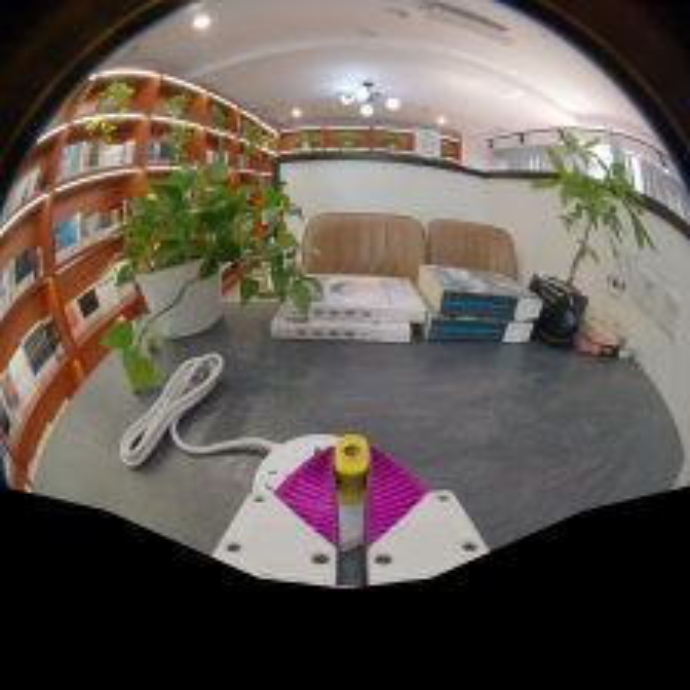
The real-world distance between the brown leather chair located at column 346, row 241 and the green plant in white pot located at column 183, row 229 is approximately sixty-three centimetres.
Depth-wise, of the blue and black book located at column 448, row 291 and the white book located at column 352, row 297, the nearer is the blue and black book.
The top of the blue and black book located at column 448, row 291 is nine centimetres above the table.
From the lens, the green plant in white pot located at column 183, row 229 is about twenty-nine centimetres away.
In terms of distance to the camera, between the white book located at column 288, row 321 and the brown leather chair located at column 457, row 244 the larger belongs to the brown leather chair.
